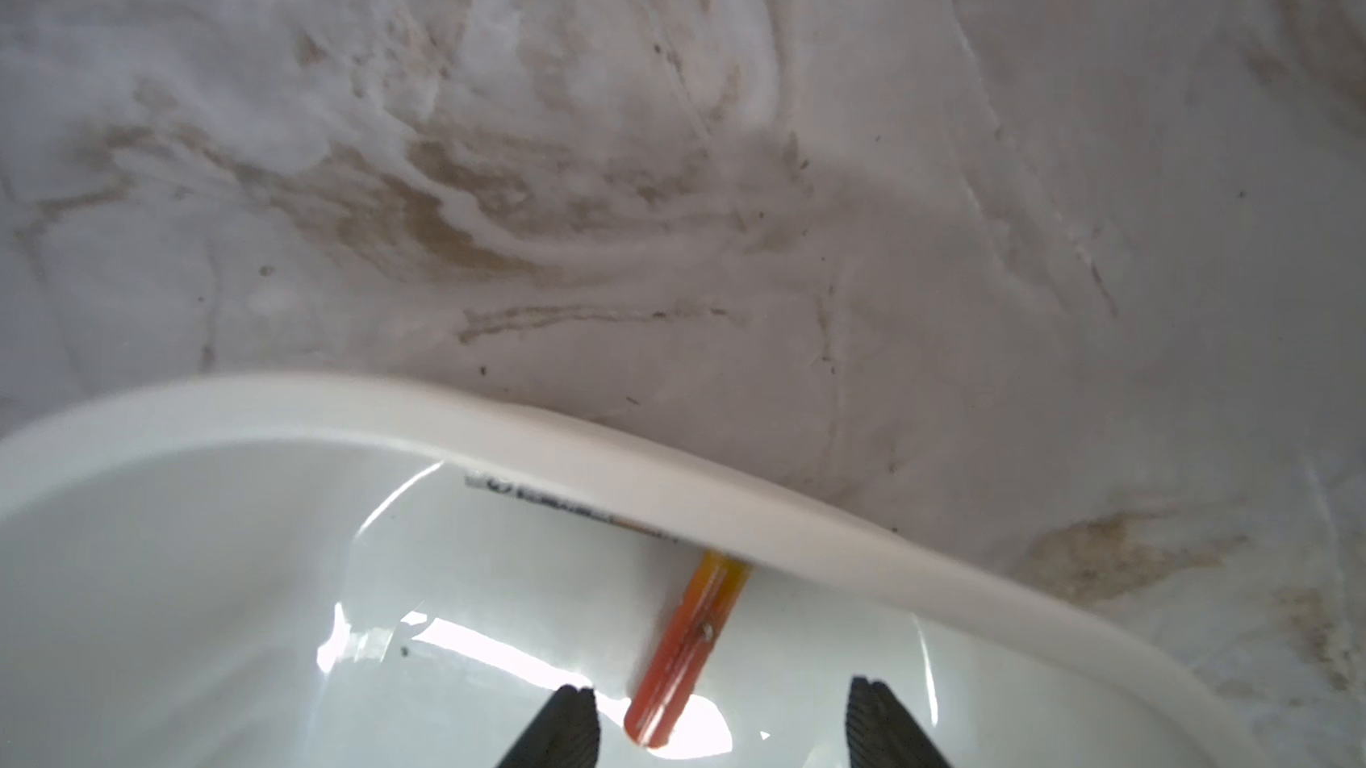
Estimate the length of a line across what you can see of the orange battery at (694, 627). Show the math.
Actual size ~ 4.3 cm
Endpoints: (638, 744), (729, 557)
Apparent size = sqrt((729 - 638)**2 + (744 - 557)**2) = 208 px
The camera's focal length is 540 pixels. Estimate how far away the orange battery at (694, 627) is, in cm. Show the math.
Depth = focal length * actual size / apparent size = 540 * 4.3 / 208 = 11.2 cm
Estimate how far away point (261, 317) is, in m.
0.105
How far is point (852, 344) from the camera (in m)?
0.117
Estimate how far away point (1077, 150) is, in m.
0.117
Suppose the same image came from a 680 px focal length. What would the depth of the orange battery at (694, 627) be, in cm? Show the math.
Depth = focal length * actual size / apparent size = 680 * 4.3 / 208 = 14.1 cm
